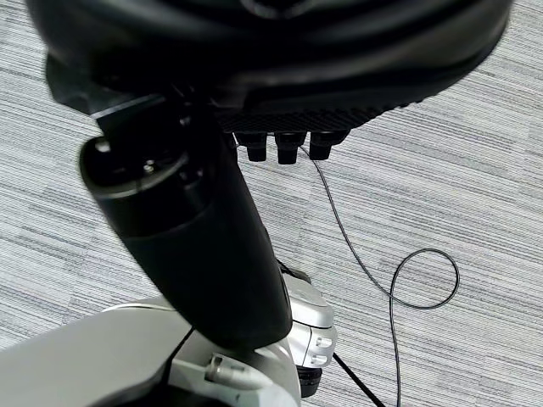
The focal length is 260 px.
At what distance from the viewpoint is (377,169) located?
65.8cm

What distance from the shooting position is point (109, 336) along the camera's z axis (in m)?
0.111

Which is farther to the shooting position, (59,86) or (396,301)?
(396,301)

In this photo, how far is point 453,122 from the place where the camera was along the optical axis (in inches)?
26.14

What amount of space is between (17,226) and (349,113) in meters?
0.927

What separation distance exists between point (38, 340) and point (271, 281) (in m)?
0.099

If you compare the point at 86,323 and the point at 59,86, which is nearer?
the point at 59,86

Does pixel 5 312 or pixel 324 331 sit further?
pixel 5 312

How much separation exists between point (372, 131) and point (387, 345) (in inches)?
21.25

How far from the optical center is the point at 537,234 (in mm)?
638

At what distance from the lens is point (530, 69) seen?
26.61 inches

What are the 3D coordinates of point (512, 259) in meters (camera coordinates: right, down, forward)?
(0.601, 0.123, 0.635)

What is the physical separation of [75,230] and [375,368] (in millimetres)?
836

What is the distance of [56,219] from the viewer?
676 millimetres

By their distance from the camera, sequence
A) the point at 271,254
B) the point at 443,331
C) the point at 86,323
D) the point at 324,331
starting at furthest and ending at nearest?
1. the point at 443,331
2. the point at 324,331
3. the point at 86,323
4. the point at 271,254

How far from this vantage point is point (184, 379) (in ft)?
0.334

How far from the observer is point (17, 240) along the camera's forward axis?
67.2cm

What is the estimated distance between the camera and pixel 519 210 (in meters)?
0.642

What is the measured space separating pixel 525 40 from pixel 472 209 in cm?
50.7

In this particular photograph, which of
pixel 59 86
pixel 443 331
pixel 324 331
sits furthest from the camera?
pixel 443 331

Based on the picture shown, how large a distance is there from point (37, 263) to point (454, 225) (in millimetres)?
1072

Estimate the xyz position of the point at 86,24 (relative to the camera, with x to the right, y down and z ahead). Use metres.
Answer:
(-0.030, -0.030, 0.041)

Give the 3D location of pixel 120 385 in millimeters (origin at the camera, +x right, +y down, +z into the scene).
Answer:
(-53, 62, 89)
